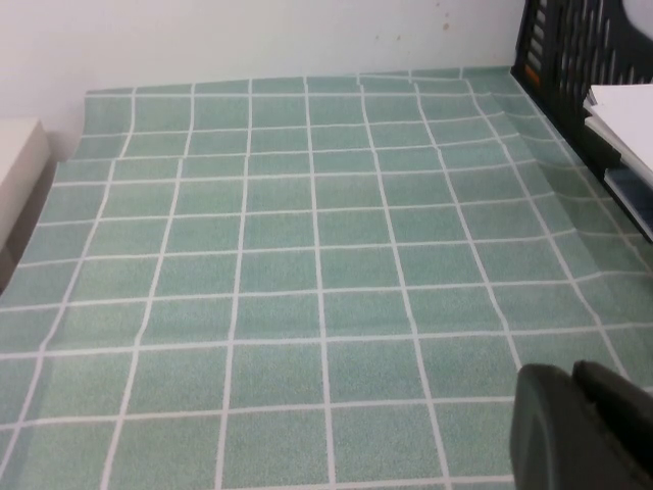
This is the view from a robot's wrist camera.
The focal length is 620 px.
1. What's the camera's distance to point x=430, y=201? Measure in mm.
429
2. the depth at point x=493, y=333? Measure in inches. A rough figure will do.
13
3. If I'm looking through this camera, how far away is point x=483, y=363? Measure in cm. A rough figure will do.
31
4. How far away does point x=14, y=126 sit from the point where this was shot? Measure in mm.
514
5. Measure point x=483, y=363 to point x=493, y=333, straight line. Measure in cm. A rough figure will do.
2
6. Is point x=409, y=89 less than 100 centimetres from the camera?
yes
